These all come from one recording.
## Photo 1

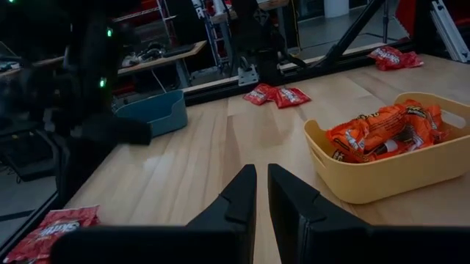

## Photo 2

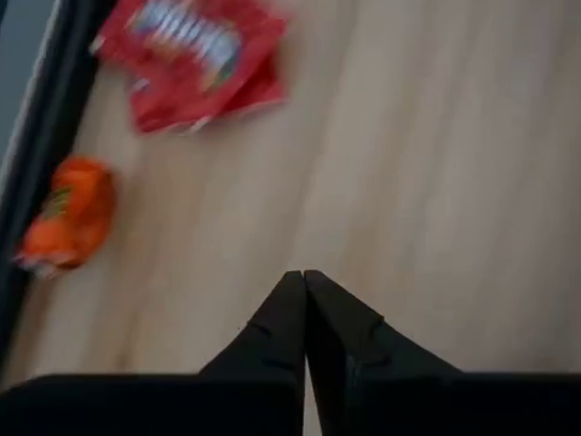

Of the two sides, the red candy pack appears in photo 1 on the right.
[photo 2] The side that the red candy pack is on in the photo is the left.
